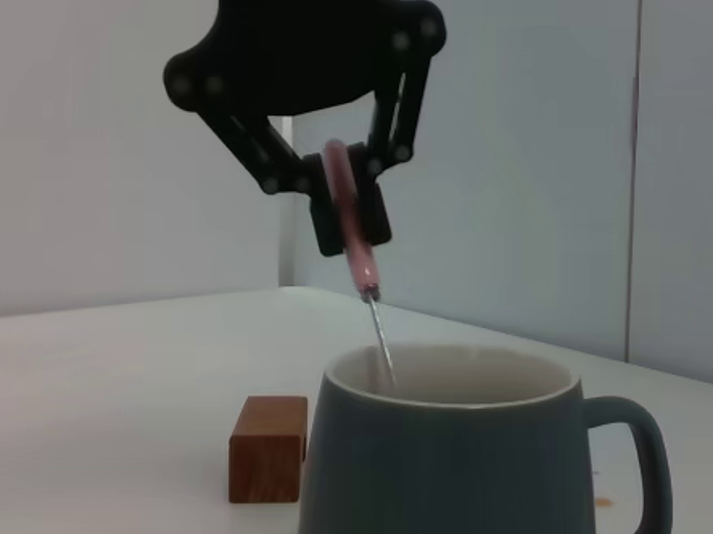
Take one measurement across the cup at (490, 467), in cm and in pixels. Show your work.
True span ≈ 12.2 cm
Edges: (304, 467), (668, 467)
Span in the image = 668 − 304 = 364 px
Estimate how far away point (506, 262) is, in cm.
80.1
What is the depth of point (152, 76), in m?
0.875
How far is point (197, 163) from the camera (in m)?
0.914
